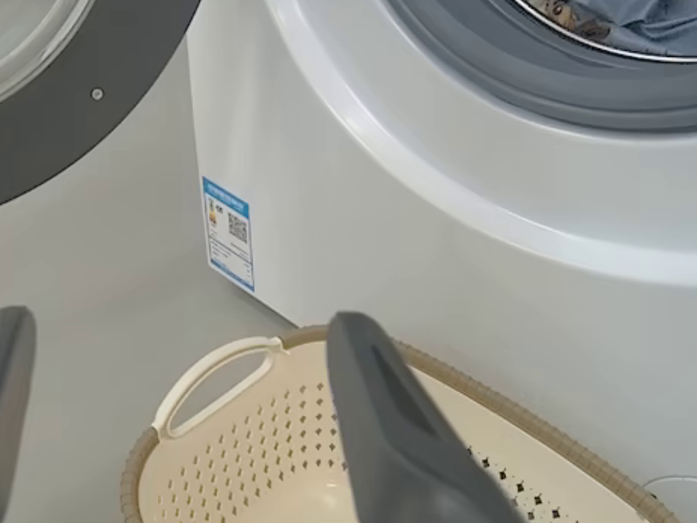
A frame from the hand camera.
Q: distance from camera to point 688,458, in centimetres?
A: 45.4
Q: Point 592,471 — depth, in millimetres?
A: 442
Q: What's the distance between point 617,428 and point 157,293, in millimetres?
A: 406
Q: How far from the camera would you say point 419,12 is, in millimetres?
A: 437
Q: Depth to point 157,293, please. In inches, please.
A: 27.8
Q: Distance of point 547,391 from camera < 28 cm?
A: nope
